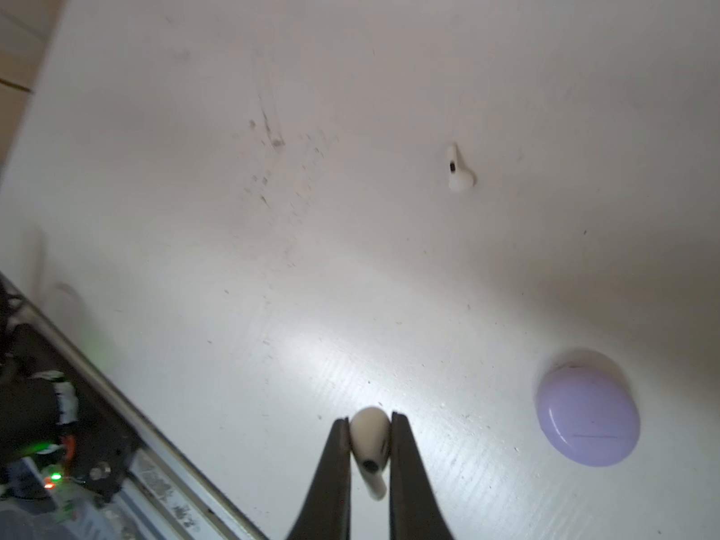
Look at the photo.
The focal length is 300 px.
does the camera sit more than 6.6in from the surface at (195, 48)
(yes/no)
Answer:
Yes
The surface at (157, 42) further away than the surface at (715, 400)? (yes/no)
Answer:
Yes
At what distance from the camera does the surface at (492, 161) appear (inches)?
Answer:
7.9in
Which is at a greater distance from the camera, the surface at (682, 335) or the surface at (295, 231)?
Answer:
The surface at (295, 231)
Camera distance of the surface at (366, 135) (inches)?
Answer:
9.1in
